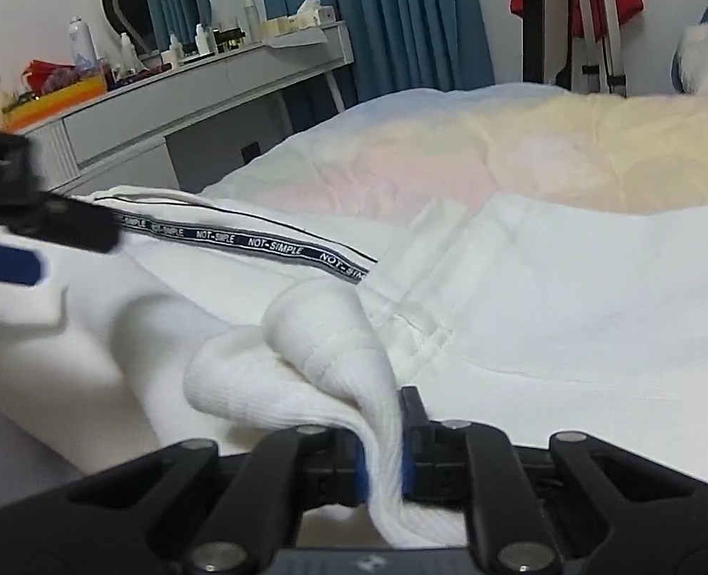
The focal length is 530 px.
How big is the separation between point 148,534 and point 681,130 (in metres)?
0.555

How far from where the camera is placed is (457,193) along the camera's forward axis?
419 mm

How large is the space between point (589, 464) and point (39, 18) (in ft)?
5.528

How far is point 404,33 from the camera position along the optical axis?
67.34 inches

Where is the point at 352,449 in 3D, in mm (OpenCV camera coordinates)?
(0, 32, 101)

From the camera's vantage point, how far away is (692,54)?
94.7 cm

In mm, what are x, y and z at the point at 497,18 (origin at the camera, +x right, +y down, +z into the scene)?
(485, -927, 1600)

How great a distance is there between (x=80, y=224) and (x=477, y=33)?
5.676ft

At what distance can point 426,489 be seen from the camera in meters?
0.096

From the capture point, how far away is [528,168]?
0.440 m

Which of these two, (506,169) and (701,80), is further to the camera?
(701,80)

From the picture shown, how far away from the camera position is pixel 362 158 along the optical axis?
501mm

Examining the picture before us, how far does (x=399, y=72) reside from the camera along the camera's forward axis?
71.28 inches

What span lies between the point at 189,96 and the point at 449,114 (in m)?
0.958

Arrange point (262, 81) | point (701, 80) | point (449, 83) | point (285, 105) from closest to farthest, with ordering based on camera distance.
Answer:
point (701, 80), point (262, 81), point (449, 83), point (285, 105)

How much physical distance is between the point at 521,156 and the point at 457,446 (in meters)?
0.410

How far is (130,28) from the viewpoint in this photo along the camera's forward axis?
1414mm

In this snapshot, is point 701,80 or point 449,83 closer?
point 701,80

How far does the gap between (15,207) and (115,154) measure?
1.087 meters

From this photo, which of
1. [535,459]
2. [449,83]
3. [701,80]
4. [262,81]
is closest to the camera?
[535,459]

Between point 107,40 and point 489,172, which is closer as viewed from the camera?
point 489,172

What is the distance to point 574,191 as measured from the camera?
39.8cm

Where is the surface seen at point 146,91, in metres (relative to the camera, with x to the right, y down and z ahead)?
(-0.515, -0.481, 1.169)
